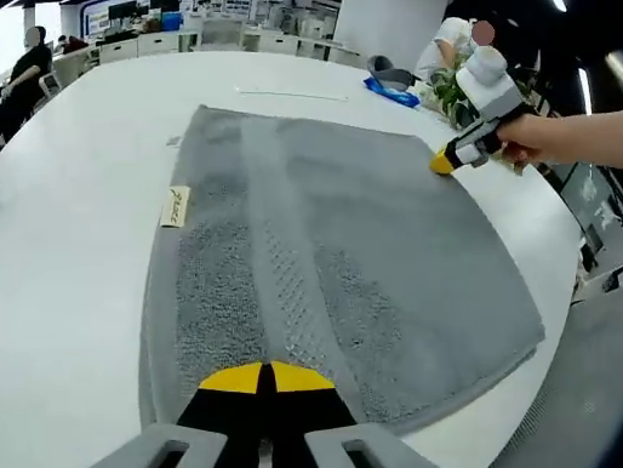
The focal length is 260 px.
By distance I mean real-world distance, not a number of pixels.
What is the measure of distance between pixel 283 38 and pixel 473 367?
292.1 centimetres

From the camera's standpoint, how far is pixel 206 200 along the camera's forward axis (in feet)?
0.564

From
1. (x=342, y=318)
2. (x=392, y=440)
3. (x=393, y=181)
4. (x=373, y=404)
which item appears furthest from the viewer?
(x=393, y=181)

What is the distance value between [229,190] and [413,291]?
150mm

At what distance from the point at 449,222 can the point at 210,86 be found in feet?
1.473

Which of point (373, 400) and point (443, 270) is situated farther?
point (443, 270)

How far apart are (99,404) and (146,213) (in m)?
0.139

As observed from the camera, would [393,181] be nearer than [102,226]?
No

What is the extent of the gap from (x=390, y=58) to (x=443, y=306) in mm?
3331

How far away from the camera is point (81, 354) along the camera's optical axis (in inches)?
3.40

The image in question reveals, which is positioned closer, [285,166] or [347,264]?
[347,264]

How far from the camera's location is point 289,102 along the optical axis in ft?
1.311

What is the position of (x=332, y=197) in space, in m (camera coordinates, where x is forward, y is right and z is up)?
(0.211, 0.018, 0.030)

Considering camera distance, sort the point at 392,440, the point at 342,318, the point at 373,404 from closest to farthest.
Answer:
the point at 392,440 < the point at 373,404 < the point at 342,318

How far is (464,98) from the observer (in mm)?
631

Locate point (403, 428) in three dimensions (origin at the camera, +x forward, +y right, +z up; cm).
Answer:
(10.2, 5.4, -10.1)

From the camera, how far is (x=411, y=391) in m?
0.116

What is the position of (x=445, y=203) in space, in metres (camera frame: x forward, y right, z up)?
(0.256, 0.149, 0.035)

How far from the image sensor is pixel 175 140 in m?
0.243

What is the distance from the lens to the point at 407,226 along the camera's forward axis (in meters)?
0.209

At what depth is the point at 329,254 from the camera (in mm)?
168

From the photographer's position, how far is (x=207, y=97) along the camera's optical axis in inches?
13.83

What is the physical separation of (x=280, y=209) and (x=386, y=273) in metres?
0.087
